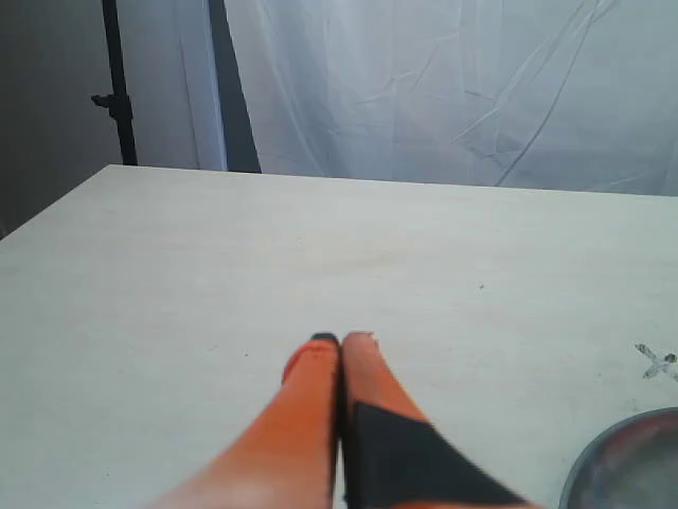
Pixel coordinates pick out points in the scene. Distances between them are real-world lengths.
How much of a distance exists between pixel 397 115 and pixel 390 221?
0.271 meters

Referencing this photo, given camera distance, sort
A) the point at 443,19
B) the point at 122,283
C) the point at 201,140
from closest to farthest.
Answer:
the point at 122,283
the point at 443,19
the point at 201,140

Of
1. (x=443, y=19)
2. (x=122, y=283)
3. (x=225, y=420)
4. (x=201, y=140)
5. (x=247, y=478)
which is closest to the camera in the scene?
(x=247, y=478)

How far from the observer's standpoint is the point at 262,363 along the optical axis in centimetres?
39.7

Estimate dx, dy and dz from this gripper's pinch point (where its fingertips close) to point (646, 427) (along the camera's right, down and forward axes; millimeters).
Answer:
(190, 90, 206)

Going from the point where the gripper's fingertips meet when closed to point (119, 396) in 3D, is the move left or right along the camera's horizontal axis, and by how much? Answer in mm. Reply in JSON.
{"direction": "left", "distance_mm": 155}

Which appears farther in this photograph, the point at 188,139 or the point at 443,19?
the point at 188,139

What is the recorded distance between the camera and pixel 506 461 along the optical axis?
323 millimetres

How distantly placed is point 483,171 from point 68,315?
24.72 inches

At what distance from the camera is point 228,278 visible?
1.630 ft

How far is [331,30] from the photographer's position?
0.773 meters

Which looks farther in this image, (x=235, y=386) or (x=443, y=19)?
(x=443, y=19)

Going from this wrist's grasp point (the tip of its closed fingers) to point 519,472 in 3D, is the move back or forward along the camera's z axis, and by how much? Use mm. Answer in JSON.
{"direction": "forward", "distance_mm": 197}

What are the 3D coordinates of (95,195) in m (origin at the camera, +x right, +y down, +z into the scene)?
(-0.303, -0.044, 0.659)

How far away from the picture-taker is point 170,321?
0.440 metres

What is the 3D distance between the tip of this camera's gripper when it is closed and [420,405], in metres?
0.263

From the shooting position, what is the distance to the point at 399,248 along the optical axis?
54.9 cm

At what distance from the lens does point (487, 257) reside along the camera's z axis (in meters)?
0.535

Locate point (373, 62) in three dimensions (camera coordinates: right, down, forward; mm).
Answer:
(54, -252, 782)

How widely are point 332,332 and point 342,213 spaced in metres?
0.218

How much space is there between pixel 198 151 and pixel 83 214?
1.498ft

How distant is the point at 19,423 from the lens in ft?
1.139

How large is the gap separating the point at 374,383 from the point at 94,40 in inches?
41.20

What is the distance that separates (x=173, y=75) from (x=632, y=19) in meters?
0.747

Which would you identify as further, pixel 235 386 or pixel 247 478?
pixel 235 386

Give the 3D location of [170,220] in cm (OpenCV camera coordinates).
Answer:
(-19.3, -1.3, 60.3)

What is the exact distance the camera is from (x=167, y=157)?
1.061 metres
